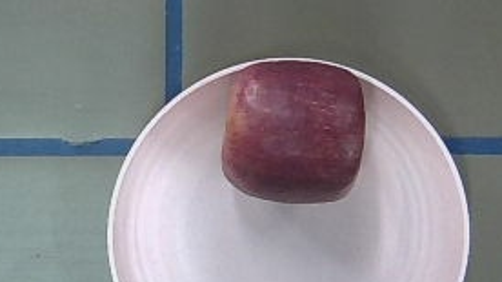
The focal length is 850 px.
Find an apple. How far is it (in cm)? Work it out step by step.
Pixel: (295, 130)
Edges: (286, 200), (302, 61)
Size in the image = sqrt((302 - 286)^2 + (200 - 61)^2) = 140 px
Actual size ≈ 6.9 cm
Distance from the camera = focal length * actual size / size in the image = 850 * 6.9 / 140 = 41.9 cm
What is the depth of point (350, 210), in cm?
48.1
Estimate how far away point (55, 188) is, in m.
0.488
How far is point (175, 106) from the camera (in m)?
0.455
